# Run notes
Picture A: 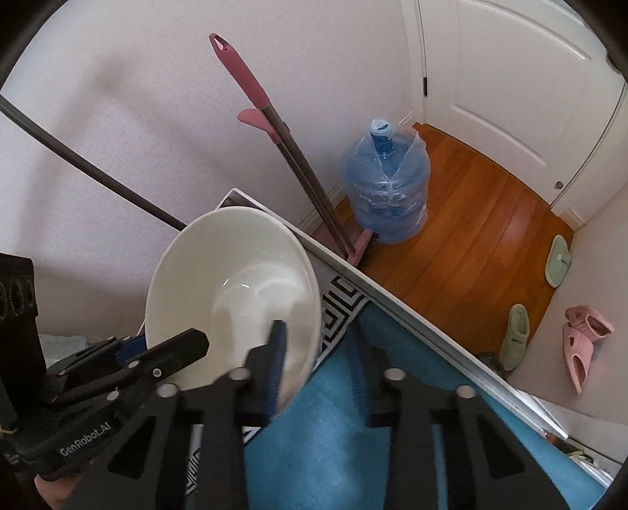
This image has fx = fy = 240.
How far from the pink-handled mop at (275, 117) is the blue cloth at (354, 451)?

0.339 m

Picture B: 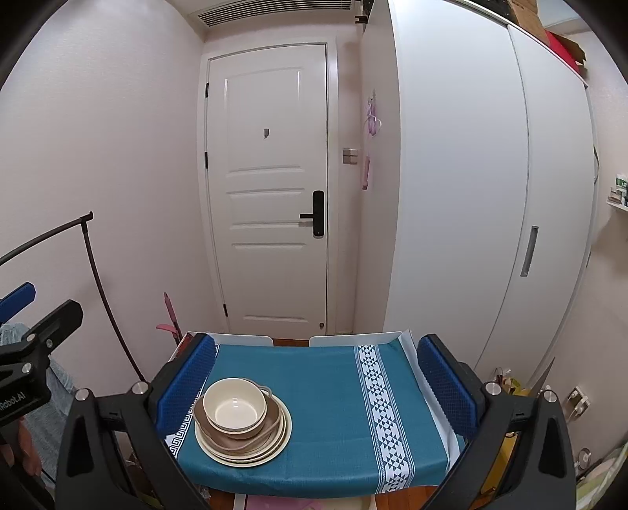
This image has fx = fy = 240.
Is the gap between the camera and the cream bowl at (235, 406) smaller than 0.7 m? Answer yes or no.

Yes

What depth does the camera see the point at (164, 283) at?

1.068 m

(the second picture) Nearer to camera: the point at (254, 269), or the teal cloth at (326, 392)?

The teal cloth at (326, 392)

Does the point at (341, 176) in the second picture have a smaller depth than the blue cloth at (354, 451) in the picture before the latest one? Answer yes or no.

No

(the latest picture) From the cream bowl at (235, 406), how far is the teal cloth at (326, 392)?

0.210 m

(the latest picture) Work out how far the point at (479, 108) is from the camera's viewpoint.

0.473 m

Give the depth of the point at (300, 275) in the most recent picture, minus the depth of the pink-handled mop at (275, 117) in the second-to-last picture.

1.344 m

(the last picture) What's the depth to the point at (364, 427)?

0.417 m

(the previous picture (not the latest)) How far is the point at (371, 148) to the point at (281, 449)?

0.693 m

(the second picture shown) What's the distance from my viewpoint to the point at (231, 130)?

1.238 m

